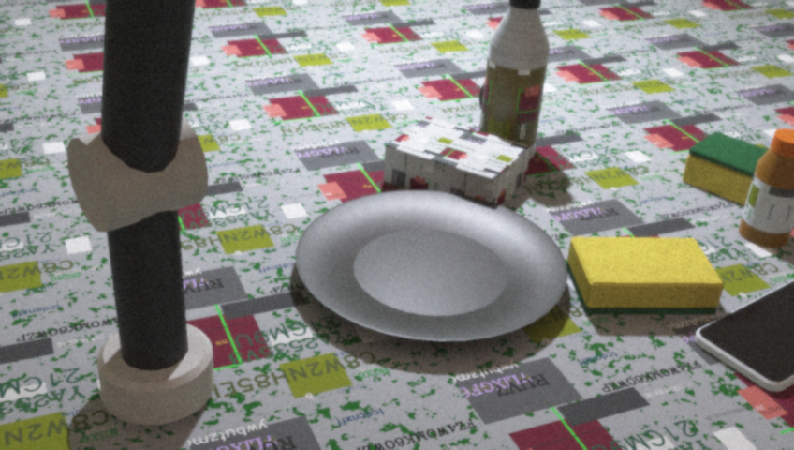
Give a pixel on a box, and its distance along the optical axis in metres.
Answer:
[456, 161], 0.848 metres

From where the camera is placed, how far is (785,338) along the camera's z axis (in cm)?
69.9

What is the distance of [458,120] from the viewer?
101.4cm

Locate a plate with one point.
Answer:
[431,265]

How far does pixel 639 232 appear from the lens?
0.83 meters

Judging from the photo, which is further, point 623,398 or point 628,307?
point 628,307

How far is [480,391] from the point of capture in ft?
2.11

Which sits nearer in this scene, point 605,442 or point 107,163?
point 107,163

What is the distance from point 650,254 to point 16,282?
1.613 ft

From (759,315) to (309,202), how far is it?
15.27 inches

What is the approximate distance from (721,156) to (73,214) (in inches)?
23.30

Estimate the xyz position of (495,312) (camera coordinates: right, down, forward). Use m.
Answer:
(0.074, 0.065, 0.703)

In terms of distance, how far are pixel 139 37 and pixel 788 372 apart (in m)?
0.49

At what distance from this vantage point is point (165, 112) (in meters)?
0.49

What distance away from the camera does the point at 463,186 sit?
84.4 centimetres

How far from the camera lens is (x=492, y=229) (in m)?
0.81

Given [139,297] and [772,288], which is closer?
[139,297]

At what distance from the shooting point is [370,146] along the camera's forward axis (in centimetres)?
94.9

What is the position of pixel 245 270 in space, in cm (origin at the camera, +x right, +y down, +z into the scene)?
(-12.0, 3.6, 74.9)
